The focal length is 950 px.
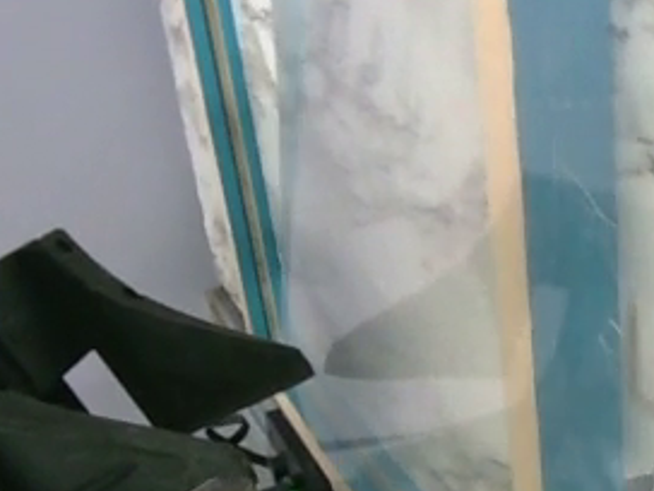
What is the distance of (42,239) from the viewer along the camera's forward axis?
39.8 centimetres

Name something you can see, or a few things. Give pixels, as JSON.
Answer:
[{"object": "clear sheet", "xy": [402, 273]}]

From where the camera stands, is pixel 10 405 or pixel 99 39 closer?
pixel 10 405

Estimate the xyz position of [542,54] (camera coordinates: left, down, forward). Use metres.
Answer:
(-0.037, -0.033, 0.166)

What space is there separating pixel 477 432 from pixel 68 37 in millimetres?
523

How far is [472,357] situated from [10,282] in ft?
0.666

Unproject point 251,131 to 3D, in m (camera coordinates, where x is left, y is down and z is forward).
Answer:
(0.035, -0.053, 0.477)

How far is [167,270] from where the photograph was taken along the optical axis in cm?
77.4

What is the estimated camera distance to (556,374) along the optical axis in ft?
0.604

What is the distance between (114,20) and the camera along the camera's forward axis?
0.714m

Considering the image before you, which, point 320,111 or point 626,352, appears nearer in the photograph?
point 626,352

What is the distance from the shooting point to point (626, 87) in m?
0.166

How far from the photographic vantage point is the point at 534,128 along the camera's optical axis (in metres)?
0.169

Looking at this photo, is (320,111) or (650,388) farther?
(320,111)

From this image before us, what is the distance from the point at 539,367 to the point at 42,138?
598 millimetres

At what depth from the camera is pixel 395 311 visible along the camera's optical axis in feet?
1.075

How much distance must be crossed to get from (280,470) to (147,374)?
216 mm

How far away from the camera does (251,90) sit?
45.9cm
